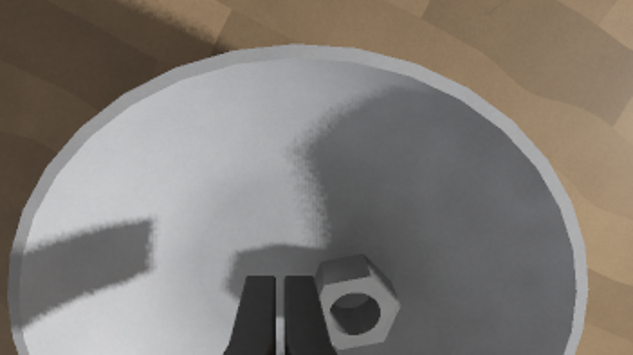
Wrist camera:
**Question:** I need the offset from my fingertips to the nut at (363, 316) along my own left/right, up/down and forward/back axes. Give it in centimetres.
**Answer:** right: 2.8, down: 1.9 and forward: 2.1

**Question:** Am I supposed to move up or down in my camera frame to point at the bowl at (294, 200)?
**Answer:** up

**Question:** Is the point at (433, 146) further left than the gripper is?
**Answer:** No.

**Question:** Determine whether the point at (226, 258) is within 2 cm of the end-effector fingertips.
**Answer:** No.

**Question:** How far should I advance the hand so its fingertips are level with the bowl at (294, 200)? Give it in centimetres.
**Answer:** 2.6

